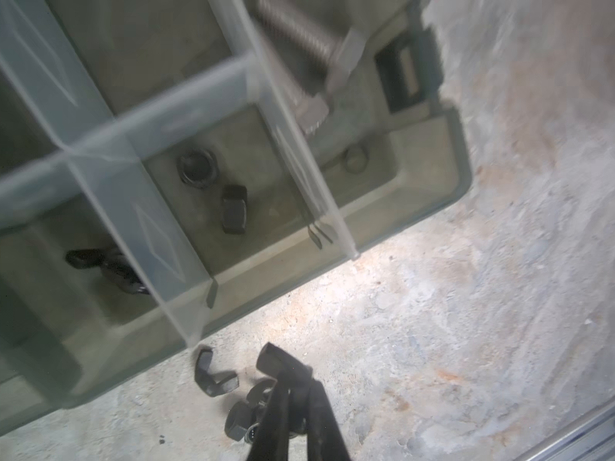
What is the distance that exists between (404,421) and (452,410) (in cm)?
4.4

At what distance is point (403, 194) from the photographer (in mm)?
145

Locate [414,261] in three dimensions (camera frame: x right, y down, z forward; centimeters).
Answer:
(7.1, 2.0, 17.6)

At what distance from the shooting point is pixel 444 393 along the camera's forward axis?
209 millimetres

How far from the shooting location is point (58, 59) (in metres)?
0.094

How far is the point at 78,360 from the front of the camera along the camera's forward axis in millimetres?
115

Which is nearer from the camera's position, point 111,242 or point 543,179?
point 111,242

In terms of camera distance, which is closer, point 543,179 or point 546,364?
point 543,179

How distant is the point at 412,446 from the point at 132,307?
244mm

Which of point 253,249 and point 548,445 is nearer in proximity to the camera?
point 253,249

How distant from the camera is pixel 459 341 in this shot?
200 mm

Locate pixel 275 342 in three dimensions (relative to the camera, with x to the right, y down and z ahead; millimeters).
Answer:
(-22, 70, 168)

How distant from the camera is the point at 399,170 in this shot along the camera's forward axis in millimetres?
157

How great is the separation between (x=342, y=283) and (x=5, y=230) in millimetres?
172

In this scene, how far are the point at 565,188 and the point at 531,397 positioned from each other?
17.3cm

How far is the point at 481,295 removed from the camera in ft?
0.636

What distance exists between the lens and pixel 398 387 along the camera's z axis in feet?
0.649
